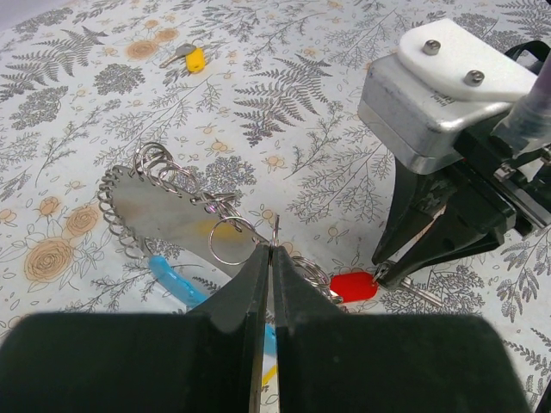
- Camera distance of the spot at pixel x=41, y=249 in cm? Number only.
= 27.9
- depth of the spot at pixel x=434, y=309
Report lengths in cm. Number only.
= 24.8
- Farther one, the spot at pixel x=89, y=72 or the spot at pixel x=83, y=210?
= spot at pixel x=89, y=72
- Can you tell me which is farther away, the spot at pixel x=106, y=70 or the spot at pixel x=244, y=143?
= spot at pixel x=106, y=70
